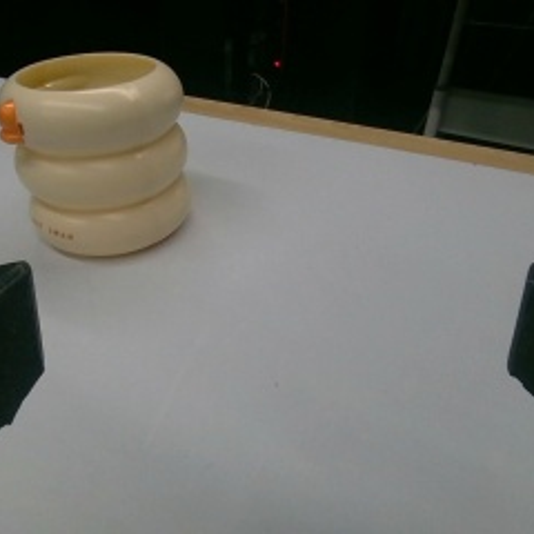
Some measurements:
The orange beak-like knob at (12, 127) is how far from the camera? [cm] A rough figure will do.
The camera is 24 centimeters from the orange beak-like knob at (12, 127).
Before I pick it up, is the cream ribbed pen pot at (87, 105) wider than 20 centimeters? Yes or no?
no
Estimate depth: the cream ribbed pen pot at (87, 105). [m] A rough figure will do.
Its depth is about 0.23 meters.
